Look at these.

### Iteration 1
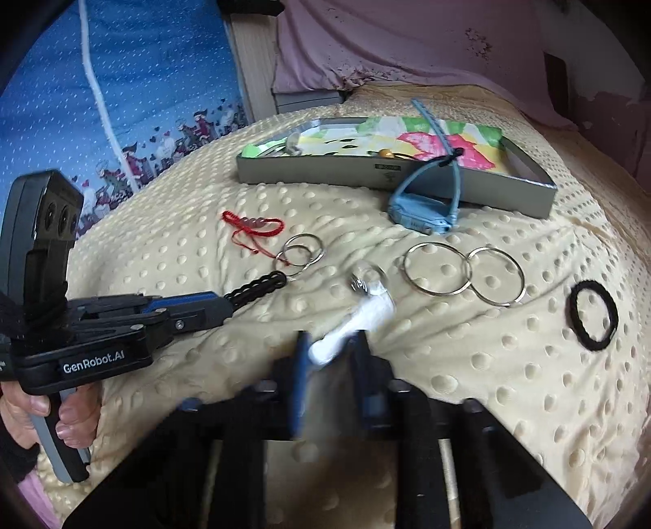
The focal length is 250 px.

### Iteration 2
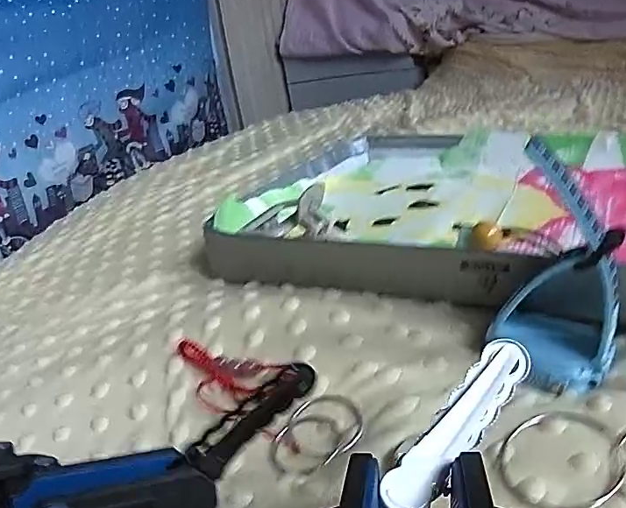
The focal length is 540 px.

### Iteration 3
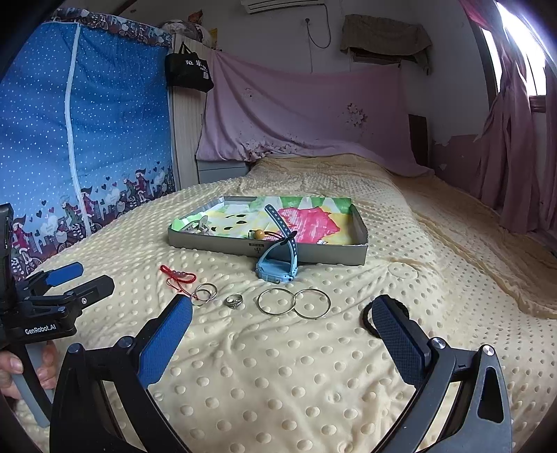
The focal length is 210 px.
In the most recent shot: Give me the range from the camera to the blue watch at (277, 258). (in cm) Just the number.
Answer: 31.9
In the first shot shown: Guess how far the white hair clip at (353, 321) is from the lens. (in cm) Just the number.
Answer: 12.5
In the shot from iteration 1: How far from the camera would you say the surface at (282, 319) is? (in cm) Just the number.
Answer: 13.7
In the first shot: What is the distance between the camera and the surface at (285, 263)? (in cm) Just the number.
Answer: 17.3
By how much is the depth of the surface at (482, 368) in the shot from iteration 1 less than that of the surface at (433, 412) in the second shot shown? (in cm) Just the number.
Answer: 10.7
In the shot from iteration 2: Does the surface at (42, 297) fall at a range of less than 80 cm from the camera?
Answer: Yes.
